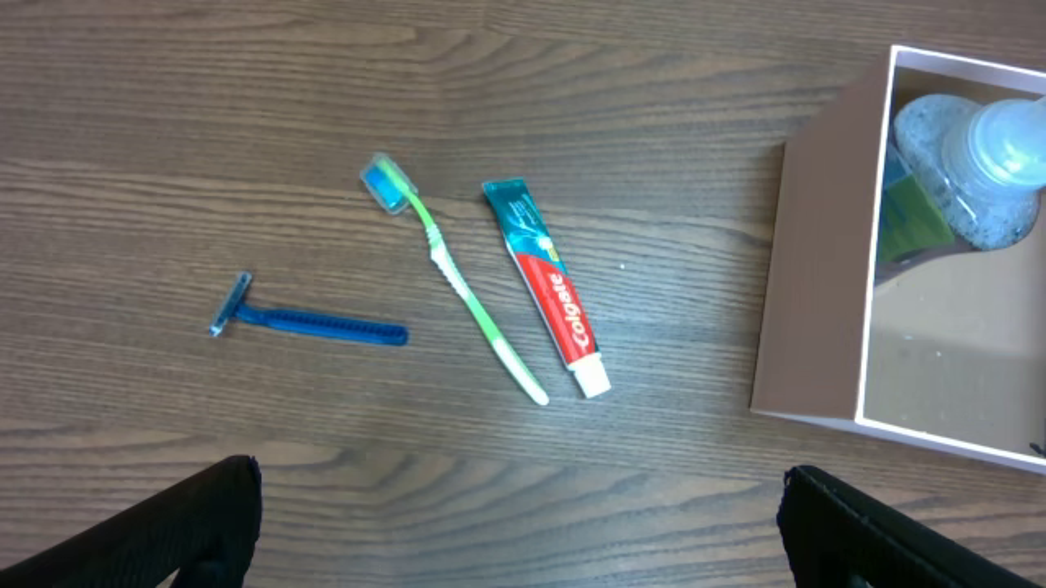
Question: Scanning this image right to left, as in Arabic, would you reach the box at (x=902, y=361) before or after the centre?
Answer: before

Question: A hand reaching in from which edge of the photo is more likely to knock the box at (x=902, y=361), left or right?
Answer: right

